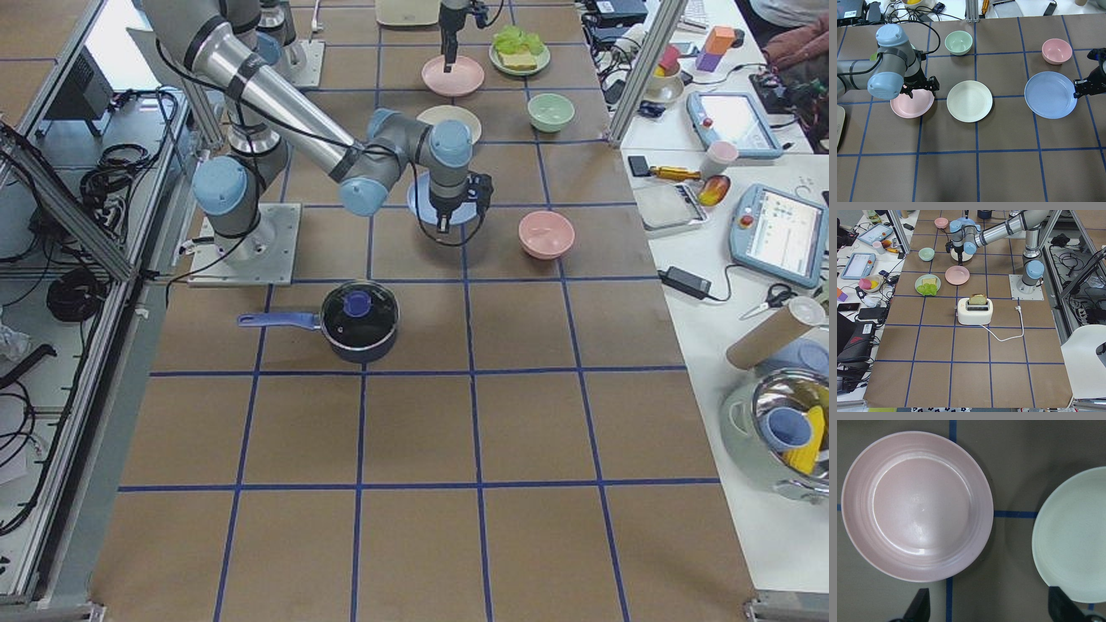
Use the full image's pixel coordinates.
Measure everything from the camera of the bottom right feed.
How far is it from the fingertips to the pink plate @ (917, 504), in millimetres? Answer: Looks like 172mm.
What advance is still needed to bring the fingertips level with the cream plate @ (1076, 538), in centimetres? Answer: Close to 13.8cm.
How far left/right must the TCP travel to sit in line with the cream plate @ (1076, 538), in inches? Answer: My estimate is 5.8in to the right.
